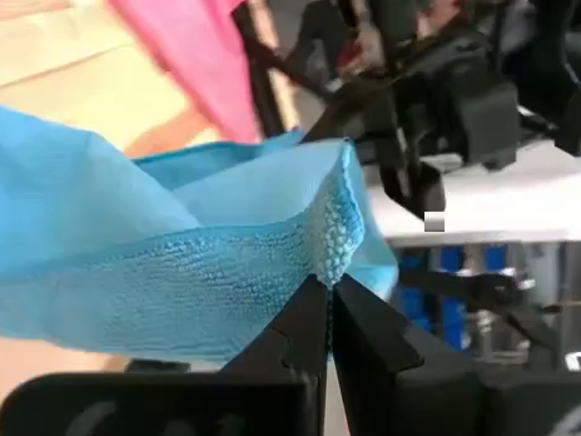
distance from camera to the spot at (16, 381) - 12 in.
farthest of the spot at (122, 147) and the spot at (365, 375) - The spot at (122, 147).
the spot at (580, 276) depth beyond the spot at (61, 31) - 147 in.
est. distance the spot at (365, 375) to the spot at (580, 276) - 198 in.
further back: the spot at (570, 88) or the spot at (387, 397) - The spot at (570, 88).
spatial distance the spot at (61, 31) to the spot at (387, 397) - 17 in.
